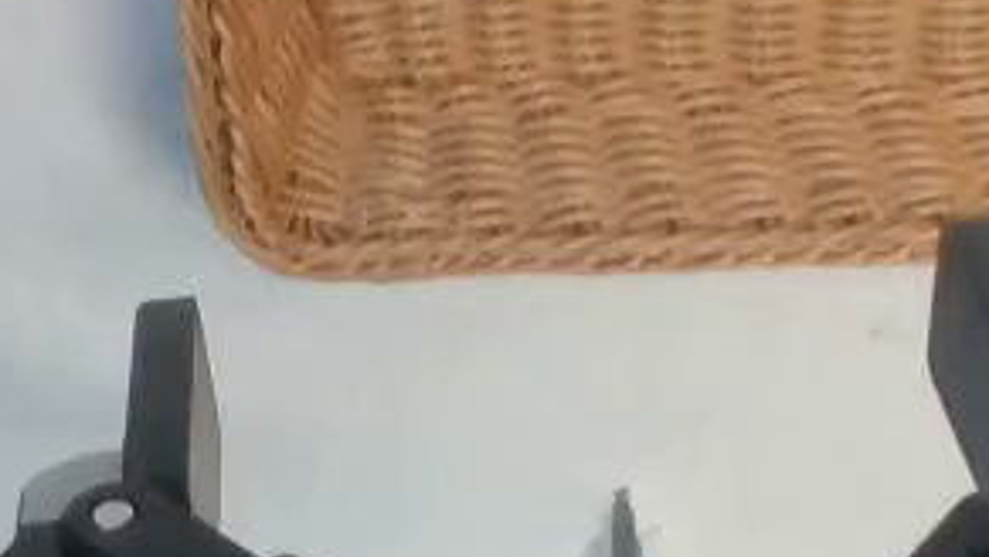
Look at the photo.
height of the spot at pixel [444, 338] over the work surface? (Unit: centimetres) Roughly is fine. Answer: Its height is 0 cm.
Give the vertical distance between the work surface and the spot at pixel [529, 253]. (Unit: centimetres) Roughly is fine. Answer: Its height is 6 cm.
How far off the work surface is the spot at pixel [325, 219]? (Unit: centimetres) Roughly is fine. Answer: It's 5 cm up.
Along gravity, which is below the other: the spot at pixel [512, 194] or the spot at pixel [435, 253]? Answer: The spot at pixel [512, 194] is lower.
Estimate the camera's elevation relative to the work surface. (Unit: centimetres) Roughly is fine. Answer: The camera is at 52 cm.
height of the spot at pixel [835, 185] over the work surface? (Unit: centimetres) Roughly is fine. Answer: It's 4 cm up.
